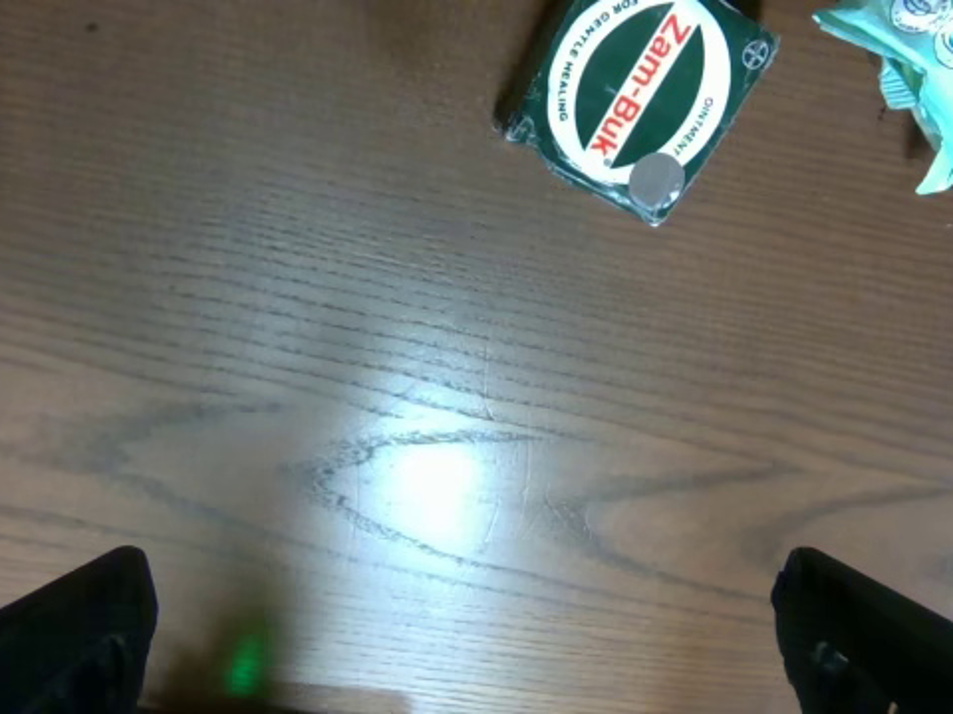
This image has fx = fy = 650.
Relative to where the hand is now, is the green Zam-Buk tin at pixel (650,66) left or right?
Right
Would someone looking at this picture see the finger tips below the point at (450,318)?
Yes
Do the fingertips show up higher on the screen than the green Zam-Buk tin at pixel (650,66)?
No
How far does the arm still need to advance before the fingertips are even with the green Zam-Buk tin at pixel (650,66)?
13.5 centimetres
